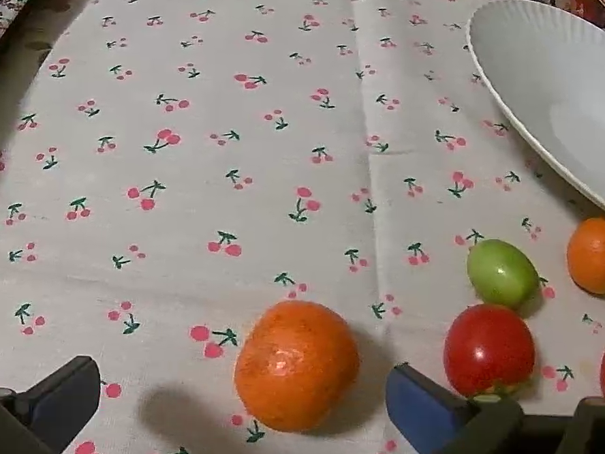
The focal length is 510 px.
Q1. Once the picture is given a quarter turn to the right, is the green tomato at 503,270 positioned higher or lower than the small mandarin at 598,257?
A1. Higher.

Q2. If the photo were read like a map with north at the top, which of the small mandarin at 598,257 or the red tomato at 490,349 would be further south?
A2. The red tomato.

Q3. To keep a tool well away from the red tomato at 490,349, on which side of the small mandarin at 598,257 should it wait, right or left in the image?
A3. Right.

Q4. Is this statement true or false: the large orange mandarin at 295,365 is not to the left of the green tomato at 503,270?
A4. False.

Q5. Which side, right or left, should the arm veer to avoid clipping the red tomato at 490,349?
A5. Left.

